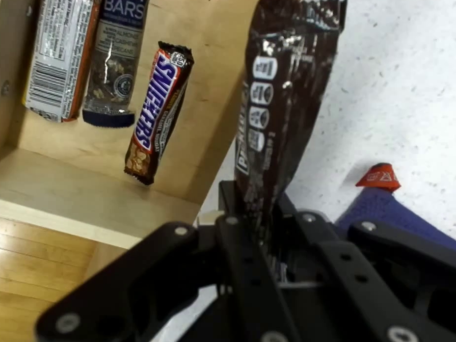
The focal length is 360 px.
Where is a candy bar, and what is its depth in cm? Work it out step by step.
Position in the image: (160, 113)
Opposite edges: (139, 180), (178, 45)
Apparent span = √((178 − 139)² + (180 − 45)²) = 141 px
True span ≈ 12.3 cm
Depth = focal length × true span / apparent span = 360 × 12.3 / 141 = 31.4 cm
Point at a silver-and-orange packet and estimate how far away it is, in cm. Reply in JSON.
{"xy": [59, 57], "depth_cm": 27.6}
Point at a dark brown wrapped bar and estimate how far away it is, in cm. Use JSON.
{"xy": [284, 96], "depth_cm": 11.3}
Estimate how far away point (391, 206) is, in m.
0.21
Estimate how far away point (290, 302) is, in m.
0.09
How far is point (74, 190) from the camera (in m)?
0.30
